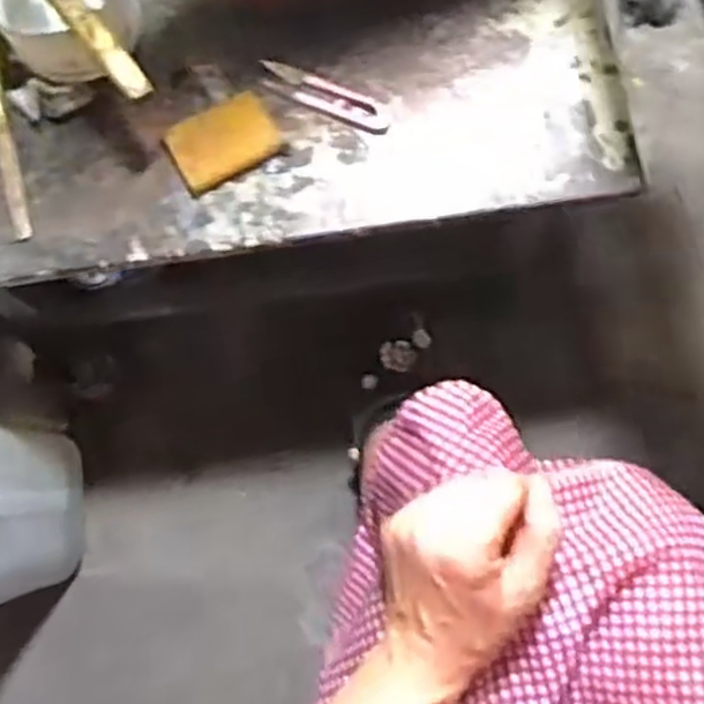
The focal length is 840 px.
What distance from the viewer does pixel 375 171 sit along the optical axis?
1.895 feet

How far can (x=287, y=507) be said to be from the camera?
2.986ft

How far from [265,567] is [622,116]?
579mm

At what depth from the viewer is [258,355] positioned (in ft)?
3.196

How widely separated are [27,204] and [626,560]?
432 mm

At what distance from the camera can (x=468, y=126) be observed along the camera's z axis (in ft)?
1.904

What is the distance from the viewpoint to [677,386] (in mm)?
944

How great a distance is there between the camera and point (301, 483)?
35.95 inches

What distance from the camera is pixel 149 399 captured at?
948 mm

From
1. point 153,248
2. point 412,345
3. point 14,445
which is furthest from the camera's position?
point 412,345

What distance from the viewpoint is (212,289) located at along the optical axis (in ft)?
2.955

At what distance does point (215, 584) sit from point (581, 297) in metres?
0.492

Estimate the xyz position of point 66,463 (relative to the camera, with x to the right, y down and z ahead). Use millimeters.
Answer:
(-279, 107, 865)

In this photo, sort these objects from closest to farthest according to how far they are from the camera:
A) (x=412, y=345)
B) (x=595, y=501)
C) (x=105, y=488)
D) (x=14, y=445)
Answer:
(x=595, y=501) < (x=14, y=445) < (x=412, y=345) < (x=105, y=488)

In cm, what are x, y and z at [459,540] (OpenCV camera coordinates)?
(5.0, 8.5, 39.6)

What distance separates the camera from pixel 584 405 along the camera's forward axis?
0.937 m

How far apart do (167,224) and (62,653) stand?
0.549 meters

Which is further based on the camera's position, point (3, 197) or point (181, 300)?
point (181, 300)

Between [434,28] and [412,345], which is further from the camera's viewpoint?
[412,345]

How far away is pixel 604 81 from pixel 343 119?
0.622 feet

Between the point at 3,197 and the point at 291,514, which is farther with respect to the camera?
the point at 291,514

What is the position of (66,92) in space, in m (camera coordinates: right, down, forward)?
(-0.194, -0.177, 0.571)

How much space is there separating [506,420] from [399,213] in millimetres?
168
